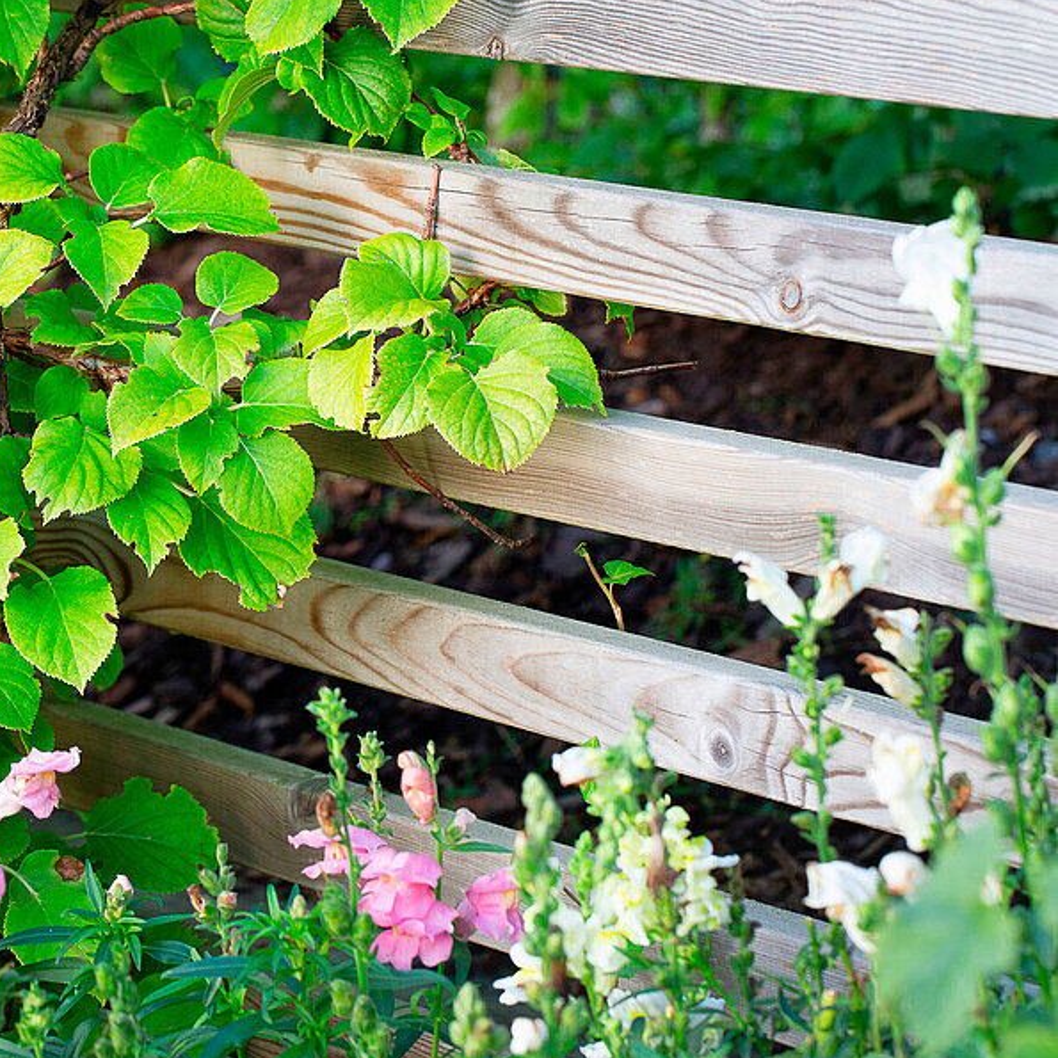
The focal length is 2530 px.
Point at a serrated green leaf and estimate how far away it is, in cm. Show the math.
Pixel: (63, 621)
Endpoints: (34, 578), (93, 671)
Size in pixels = sqrt((93 - 34)^2 + (671 - 578)^2) = 110 px
True size: about 9.1 cm
Distance = focal length * true size / size in pixels = 2530 * 9.1 / 110 = 209.3 cm
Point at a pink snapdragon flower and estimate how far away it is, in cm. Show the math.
Pixel: (408, 911)
Endpoints: (393, 852), (422, 964)
Size in pixels = sqrt((422 - 393)^2 + (964 - 852)^2) = 116 px
True size: about 8.4 cm
Distance = focal length * true size / size in pixels = 2530 * 8.4 / 116 = 183.2 cm
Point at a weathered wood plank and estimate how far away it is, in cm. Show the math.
Pixel: (525, 669)
Endpoints: (40, 552), (994, 777)
Size in pixels = sqrt((994 - 40)^2 + (777 - 552)^2) = 980 px
True size: about 84.9 cm
Distance = focal length * true size / size in pixels = 2530 * 84.9 / 980 = 219.2 cm
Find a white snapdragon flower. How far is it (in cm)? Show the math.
Pixel: (932, 272)
Endpoints: (925, 226), (941, 333)
Size in pixels = sqrt((941 - 925)^2 + (333 - 226)^2) = 108 px
True size: about 6.4 cm
Distance = focal length * true size / size in pixels = 2530 * 6.4 / 108 = 149.9 cm
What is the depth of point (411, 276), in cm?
208.3
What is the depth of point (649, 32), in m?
2.040
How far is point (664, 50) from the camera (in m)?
2.034
